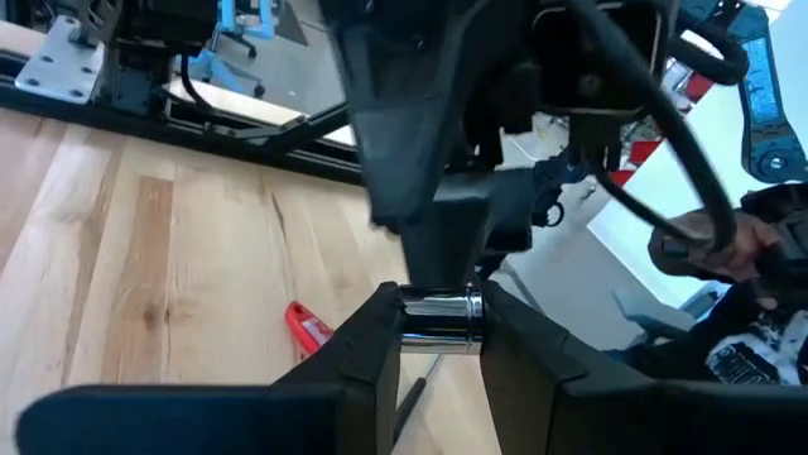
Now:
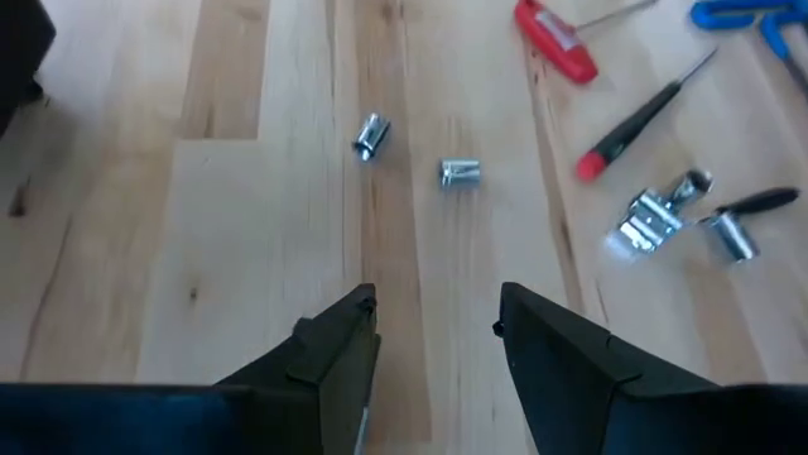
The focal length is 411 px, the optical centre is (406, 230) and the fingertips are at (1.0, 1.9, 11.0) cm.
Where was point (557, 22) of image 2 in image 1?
[320, 326]
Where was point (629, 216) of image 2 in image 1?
out of view
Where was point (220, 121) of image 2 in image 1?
out of view
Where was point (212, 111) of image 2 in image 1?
out of view
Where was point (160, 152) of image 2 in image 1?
out of view
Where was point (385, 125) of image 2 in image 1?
out of view
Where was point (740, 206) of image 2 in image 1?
out of view
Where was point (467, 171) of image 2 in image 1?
out of view
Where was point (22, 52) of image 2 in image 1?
out of view
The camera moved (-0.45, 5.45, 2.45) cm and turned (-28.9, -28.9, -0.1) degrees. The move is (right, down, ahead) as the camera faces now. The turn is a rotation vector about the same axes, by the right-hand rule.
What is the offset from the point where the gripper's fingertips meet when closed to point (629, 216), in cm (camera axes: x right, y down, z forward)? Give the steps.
Same point in image 1: out of view, so can't triangulate
Depth by eye ≈ 22.6 cm
Right of the camera = (x - centre x) · depth / focal length = (629 - 406) · 22.6 / 411 = 12.3 cm
Down from the camera = (y - centre y) · depth / focal length = (216 - 230) · 22.6 / 411 = -0.8 cm
From the fingertips = (right, down, depth) - fingertips = (12.3, -0.8, 22.6) - (1.0, 1.9, 11.0) = (11.3, -2.7, 11.6) cm
Between the fingers? no
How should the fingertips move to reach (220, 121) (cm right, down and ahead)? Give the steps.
Same point in image 1: out of view, so can't triangulate
Depth by eye ≈ 23.5 cm
Right of the camera ≈ -10.8 cm
Down from the camera ≈ -6.3 cm
From the fingertips = (right, down, depth) - fingertips = (-10.8, -6.3, 23.5) - (1.0, 1.9, 11.0) = (-11.8, -8.2, 12.5) cm
Between the fingers? no
